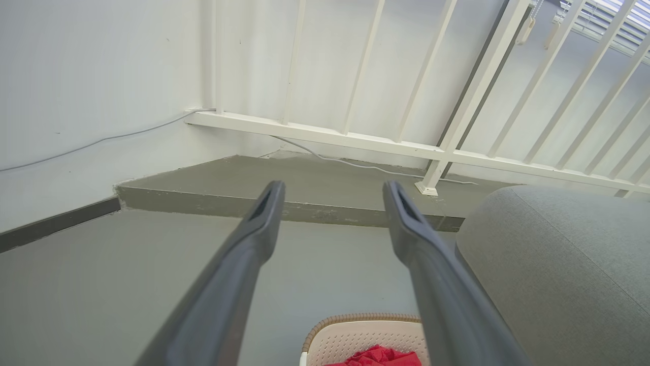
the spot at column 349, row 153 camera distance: 1.067 metres
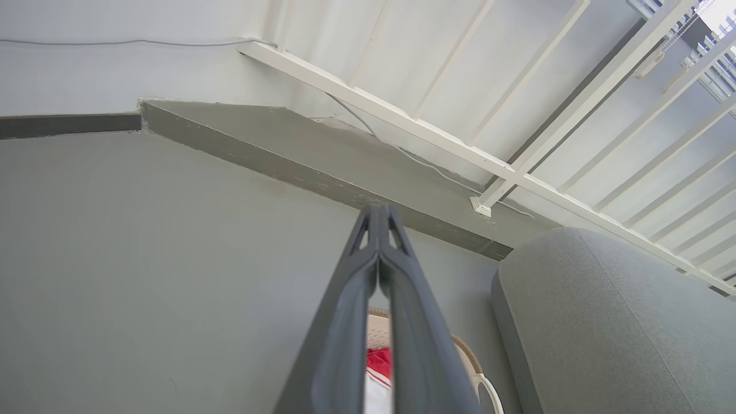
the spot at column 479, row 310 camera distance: 0.737 metres
